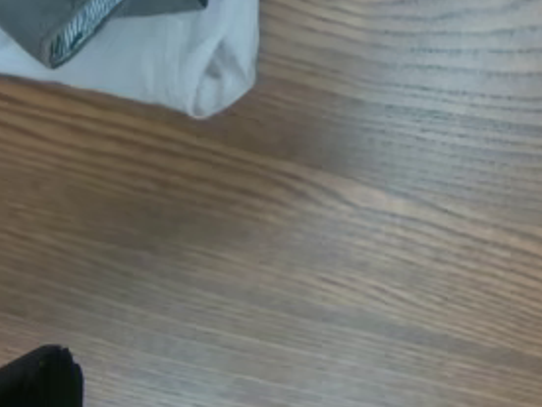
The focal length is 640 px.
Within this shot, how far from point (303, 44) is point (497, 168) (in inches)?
4.80

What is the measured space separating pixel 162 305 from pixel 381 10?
0.190 metres

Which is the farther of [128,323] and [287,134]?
[128,323]

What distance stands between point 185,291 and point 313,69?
133mm

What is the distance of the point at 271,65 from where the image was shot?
322 millimetres

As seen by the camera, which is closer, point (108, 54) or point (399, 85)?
point (108, 54)

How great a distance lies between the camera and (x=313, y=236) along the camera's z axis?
13.42 inches

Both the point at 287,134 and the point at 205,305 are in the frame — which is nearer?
the point at 287,134

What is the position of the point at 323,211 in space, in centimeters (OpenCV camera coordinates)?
(2.8, 0.4, 33.8)

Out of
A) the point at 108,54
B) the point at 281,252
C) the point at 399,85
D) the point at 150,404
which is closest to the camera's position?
the point at 108,54

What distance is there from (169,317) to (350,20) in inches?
7.10

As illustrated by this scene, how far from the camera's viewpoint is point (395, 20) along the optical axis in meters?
0.314

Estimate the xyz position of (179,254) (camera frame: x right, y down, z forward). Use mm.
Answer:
(-45, 26, 346)

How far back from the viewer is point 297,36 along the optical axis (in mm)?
318

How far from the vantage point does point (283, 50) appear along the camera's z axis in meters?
0.320

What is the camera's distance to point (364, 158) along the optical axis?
0.330 metres

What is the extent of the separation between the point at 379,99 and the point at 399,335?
131 millimetres

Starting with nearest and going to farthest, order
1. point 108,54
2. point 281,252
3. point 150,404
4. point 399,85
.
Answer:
point 108,54
point 399,85
point 281,252
point 150,404

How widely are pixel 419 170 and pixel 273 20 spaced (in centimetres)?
10.7

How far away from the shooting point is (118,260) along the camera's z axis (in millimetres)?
348

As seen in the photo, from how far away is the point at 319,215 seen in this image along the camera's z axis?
1.110 feet

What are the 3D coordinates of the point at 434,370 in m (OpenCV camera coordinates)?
(0.093, 0.094, 0.357)

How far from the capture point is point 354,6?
313mm
